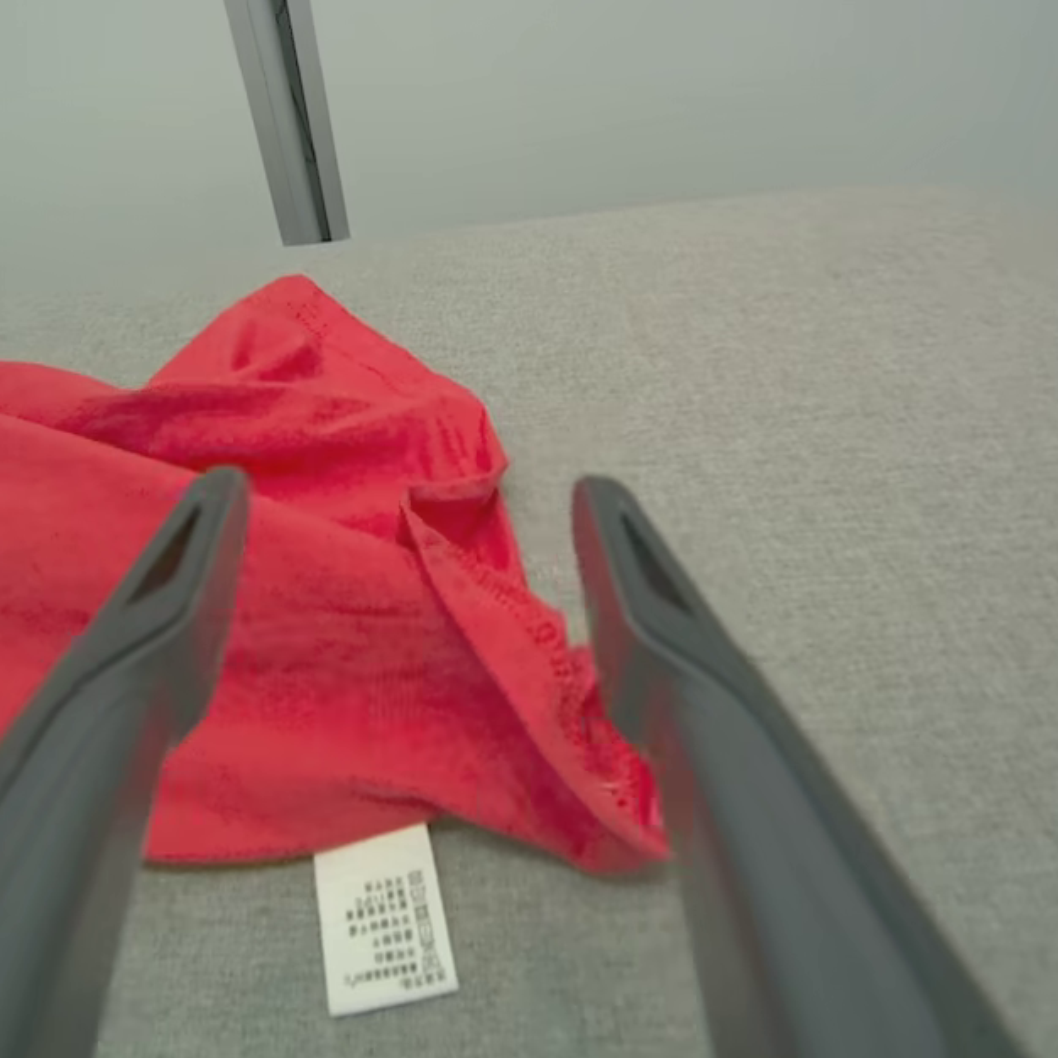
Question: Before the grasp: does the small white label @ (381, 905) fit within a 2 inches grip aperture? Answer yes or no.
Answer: Yes

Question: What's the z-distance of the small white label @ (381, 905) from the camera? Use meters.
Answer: 0.163 meters

